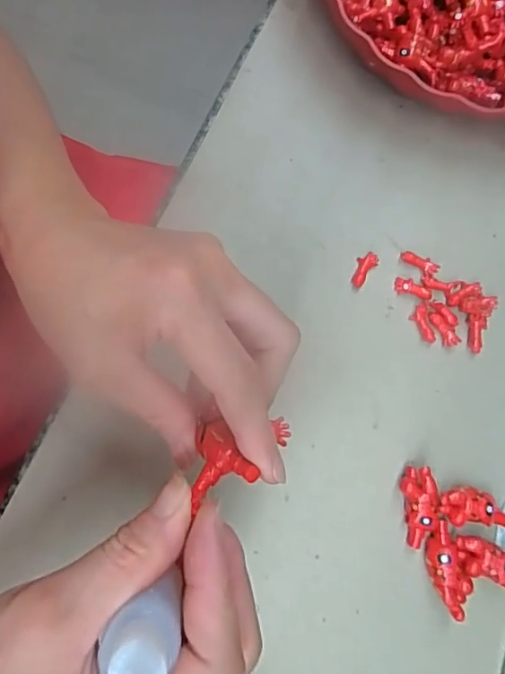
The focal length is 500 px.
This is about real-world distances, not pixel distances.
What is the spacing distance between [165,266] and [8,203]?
3.43 inches

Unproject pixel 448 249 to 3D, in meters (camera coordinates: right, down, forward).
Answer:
(0.125, -0.060, 0.317)

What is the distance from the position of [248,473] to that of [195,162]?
0.197 metres

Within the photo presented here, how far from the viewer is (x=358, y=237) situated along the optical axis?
31.1 centimetres

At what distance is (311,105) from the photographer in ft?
1.019

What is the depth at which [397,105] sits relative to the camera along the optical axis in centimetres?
31.7

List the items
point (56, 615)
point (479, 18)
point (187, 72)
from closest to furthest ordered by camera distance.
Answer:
1. point (56, 615)
2. point (479, 18)
3. point (187, 72)

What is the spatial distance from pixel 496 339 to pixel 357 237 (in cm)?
10.4

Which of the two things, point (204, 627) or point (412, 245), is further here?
point (412, 245)

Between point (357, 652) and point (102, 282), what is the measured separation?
0.797 feet

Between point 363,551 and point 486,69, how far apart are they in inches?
11.78

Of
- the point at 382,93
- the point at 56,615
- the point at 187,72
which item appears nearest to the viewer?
the point at 56,615

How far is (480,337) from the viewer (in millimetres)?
311

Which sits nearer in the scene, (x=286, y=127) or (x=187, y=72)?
(x=286, y=127)

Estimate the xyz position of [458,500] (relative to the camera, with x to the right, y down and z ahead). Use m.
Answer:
(0.111, 0.081, 0.300)

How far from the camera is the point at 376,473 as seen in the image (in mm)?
308

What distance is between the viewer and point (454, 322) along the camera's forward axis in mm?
313

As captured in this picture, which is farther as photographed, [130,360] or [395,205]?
[395,205]

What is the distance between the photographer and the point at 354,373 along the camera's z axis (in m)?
0.311

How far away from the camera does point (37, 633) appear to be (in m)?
0.168

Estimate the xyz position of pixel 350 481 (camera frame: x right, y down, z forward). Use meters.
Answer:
(0.054, 0.074, 0.307)

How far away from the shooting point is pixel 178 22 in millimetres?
1195

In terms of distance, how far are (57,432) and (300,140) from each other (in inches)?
9.02
